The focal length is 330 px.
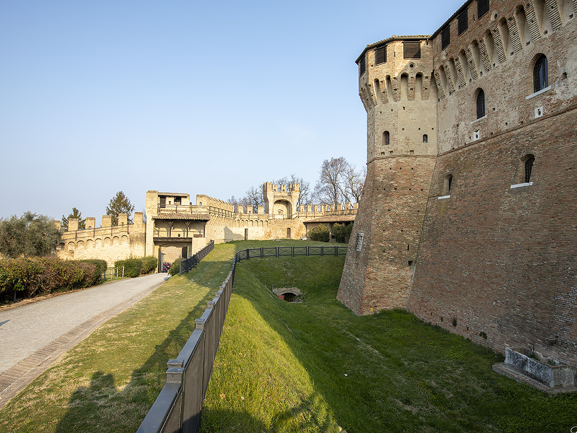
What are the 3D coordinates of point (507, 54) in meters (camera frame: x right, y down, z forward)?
(8.31, -6.11, 11.96)

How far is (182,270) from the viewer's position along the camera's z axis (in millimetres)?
18494

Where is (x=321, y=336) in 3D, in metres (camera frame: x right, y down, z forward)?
(1.27, 4.51, 12.37)

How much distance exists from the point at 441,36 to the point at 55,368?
18750mm

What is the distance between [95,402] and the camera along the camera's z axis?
4.99m

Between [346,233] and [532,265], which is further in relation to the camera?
[346,233]

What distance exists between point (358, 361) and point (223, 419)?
6.73m

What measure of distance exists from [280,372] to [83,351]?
4.09 m

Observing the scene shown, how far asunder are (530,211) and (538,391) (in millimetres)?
5263

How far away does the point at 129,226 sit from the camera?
3332 cm

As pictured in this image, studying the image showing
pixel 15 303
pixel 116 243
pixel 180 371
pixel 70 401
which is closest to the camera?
pixel 180 371

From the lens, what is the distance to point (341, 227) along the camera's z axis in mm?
34065

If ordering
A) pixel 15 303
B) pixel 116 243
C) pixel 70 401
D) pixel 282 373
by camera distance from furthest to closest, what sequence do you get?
pixel 116 243, pixel 15 303, pixel 282 373, pixel 70 401

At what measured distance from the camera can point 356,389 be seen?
28.4 feet

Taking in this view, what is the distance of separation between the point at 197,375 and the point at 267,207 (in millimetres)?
46393

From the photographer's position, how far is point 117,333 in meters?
8.26

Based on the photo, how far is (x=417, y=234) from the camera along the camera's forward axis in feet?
51.9

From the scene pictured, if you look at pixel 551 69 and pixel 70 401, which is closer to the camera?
pixel 70 401

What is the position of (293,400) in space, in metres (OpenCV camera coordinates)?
(0.11, 3.49, 6.29)

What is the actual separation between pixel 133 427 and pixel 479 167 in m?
13.7

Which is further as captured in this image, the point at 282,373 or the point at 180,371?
the point at 282,373

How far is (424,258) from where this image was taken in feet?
48.7

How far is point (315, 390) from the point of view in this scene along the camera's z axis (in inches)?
294
